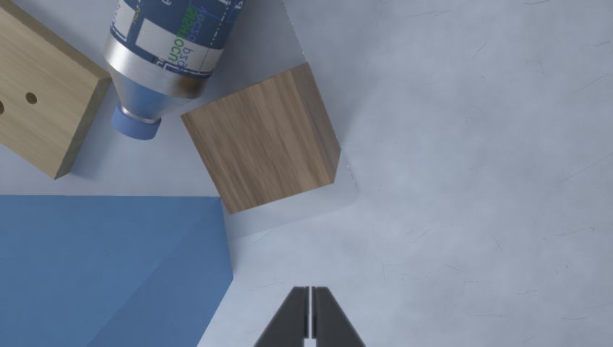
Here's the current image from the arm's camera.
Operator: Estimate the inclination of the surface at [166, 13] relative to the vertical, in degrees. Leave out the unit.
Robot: 77
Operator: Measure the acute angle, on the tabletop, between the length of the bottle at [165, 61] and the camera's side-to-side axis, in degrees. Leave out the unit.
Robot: 59
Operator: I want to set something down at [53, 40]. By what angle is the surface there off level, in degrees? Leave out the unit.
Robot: 89
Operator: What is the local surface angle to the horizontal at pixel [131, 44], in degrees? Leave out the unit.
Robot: 8
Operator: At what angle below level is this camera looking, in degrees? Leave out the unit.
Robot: 67
